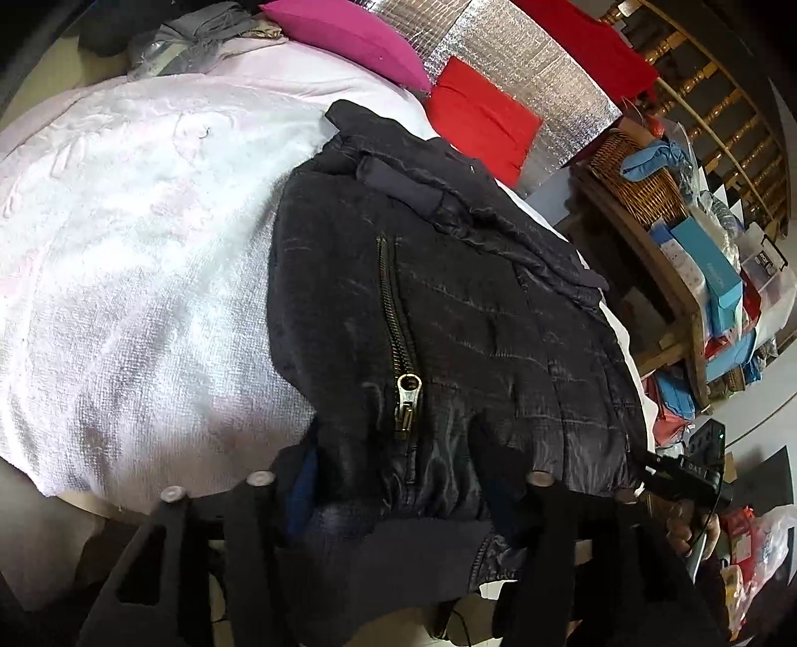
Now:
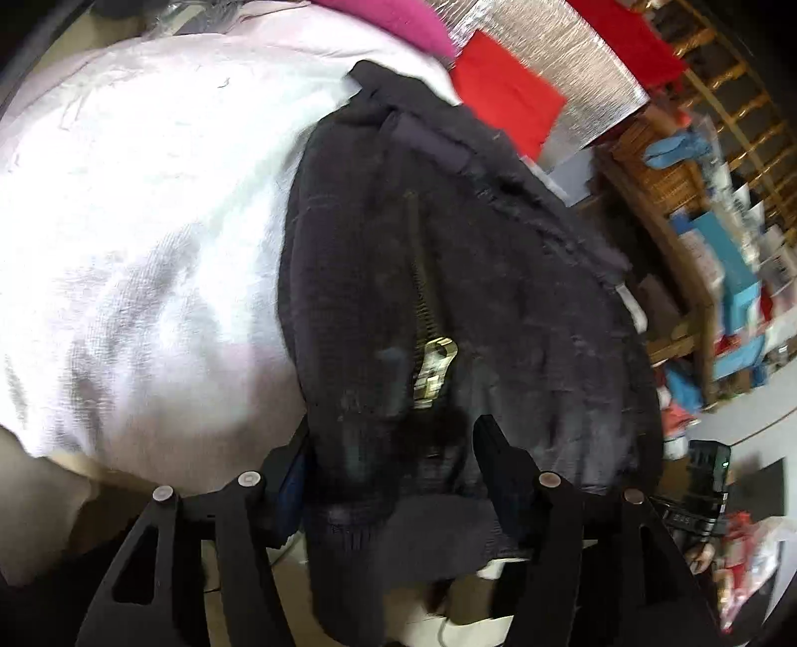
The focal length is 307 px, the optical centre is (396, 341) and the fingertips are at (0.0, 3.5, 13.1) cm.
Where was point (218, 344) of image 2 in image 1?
[212, 397]
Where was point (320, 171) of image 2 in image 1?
[296, 223]
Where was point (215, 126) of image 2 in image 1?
[200, 179]
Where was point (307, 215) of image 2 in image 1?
[285, 267]
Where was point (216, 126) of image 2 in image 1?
[201, 179]
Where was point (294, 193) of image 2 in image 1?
[273, 248]
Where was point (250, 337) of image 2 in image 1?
[241, 389]
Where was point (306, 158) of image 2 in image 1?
[281, 211]
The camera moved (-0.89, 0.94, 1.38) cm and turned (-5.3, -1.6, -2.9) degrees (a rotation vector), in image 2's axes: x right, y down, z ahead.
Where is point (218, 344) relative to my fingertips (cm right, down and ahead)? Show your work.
In image 1: (212, 397)
Lens distortion: too large to triangulate
Depth by eye ~ 11.7 cm
Right of the camera ~ -7.7 cm
Down from the camera ~ 0.1 cm
From the fingertips = (right, down, depth) - fingertips = (-7.7, 0.1, 11.7) - (0.0, 3.5, 13.1) = (-7.7, -3.4, -1.4) cm
If I closed now, would that point be between the fingertips? no
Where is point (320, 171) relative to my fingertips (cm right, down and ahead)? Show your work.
In image 1: (296, 223)
Lens distortion: too large to triangulate
Depth by eye ~ 16.0 cm
Right of the camera ~ -4.6 cm
Down from the camera ~ -10.2 cm
From the fingertips = (right, down, depth) - fingertips = (-4.6, -10.2, 16.0) - (0.0, 3.5, 13.1) = (-4.6, -13.7, 2.9) cm
If I closed now, would that point be between the fingertips? no
